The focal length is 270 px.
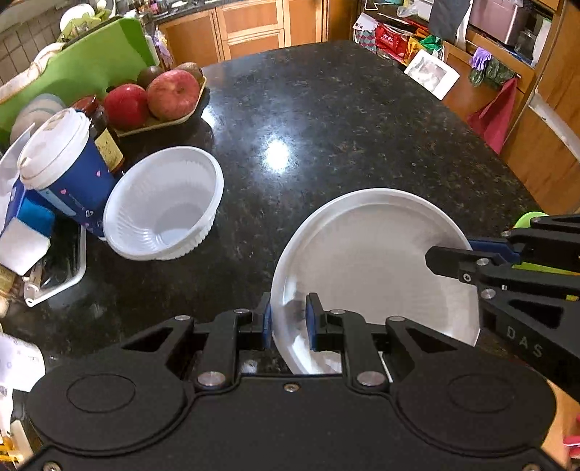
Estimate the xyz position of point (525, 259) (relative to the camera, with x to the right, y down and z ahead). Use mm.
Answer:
(129, 14, 109)

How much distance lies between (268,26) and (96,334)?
2.617 metres

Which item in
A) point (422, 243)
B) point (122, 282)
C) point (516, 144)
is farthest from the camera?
point (516, 144)

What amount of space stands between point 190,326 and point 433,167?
1.088ft

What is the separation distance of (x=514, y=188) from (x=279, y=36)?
8.368 ft

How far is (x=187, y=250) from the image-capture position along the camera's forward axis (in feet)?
0.761

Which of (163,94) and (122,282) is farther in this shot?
(163,94)

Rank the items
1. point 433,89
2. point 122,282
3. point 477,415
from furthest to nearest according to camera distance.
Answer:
point 433,89, point 122,282, point 477,415

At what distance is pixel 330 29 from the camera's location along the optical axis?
212.1cm

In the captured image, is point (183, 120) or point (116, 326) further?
point (183, 120)

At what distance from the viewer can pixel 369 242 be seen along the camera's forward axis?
165mm

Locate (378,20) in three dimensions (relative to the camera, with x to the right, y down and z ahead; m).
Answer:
(0.671, -1.705, 1.571)

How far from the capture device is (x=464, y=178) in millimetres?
301

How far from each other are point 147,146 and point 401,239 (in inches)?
14.38

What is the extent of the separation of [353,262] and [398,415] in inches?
4.95

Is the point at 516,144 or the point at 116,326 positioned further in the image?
the point at 516,144

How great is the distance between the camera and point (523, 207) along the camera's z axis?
0.910 feet

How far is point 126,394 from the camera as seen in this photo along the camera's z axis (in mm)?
46

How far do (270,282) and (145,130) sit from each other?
0.326 metres

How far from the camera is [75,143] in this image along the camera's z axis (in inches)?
6.67

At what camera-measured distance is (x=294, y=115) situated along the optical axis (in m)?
0.363

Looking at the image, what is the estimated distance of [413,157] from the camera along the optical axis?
31.8 centimetres

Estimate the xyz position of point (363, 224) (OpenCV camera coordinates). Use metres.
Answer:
(0.042, -0.007, 0.160)
